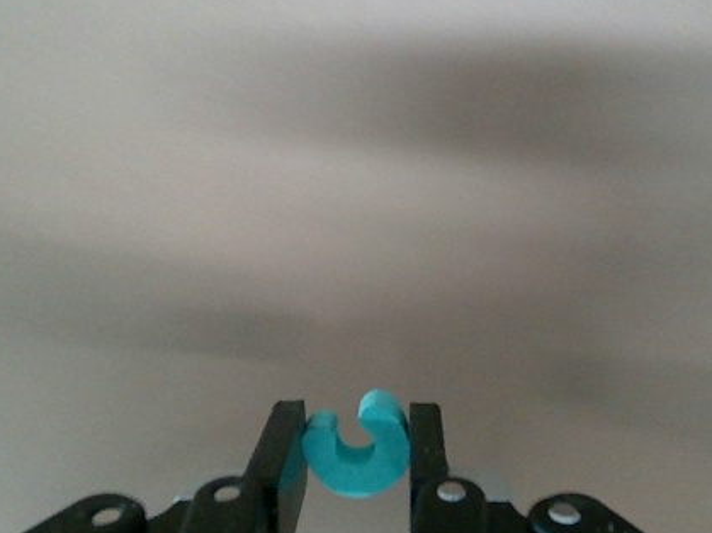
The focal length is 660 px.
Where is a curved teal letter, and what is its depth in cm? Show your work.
Pixel: (354, 450)
Edge pixels: (310, 467), (406, 429)
Size in the image = sqrt((406 - 310)**2 + (467 - 429)**2) = 103 px
True size ~ 2.3 cm
Depth = focal length * true size / size in the image = 660 * 2.3 / 103 = 14.7 cm
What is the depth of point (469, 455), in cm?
22.4
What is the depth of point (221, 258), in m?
0.214
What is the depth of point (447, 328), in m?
0.211
